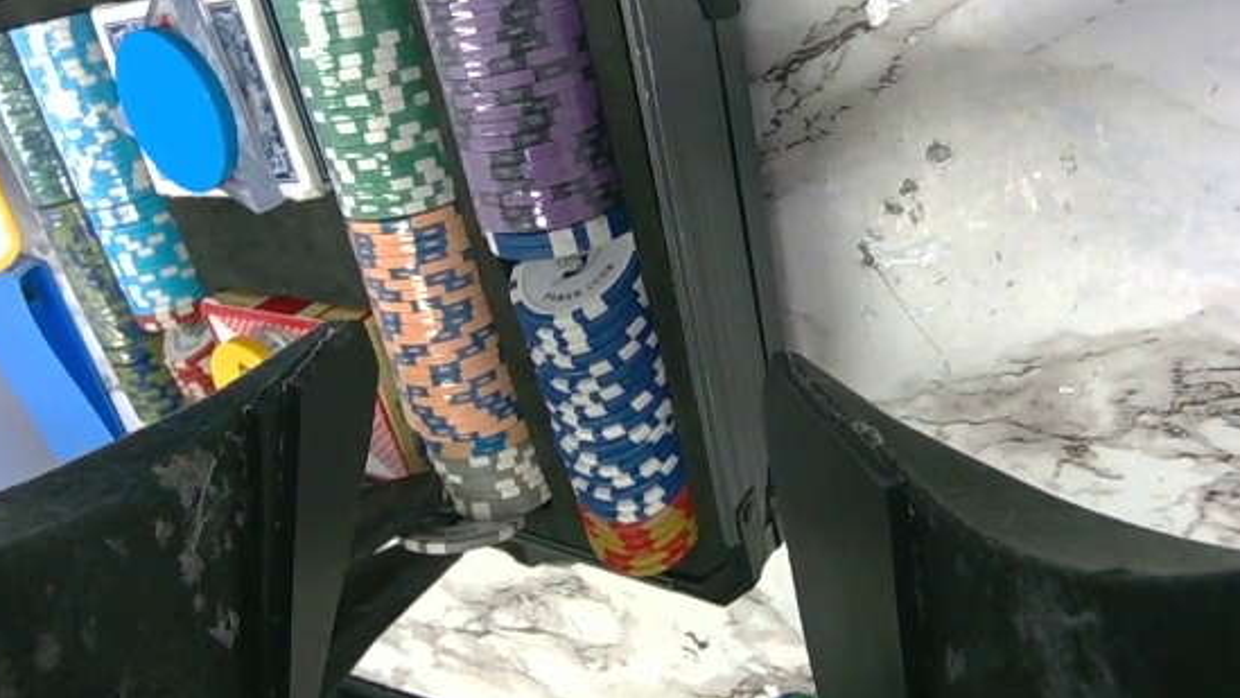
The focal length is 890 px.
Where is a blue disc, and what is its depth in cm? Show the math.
Pixel: (175, 102)
Edges: (138, 29), (216, 187)
Size in pixels = √((216 − 138)² + (187 − 29)²) = 176 px
Physical size ≈ 4.9 cm
Distance = focal length × physical size / size in pixels = 890 × 4.9 / 176 = 24.8 cm
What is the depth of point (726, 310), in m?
0.223
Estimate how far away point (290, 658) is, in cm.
11.0
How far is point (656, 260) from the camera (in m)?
0.211
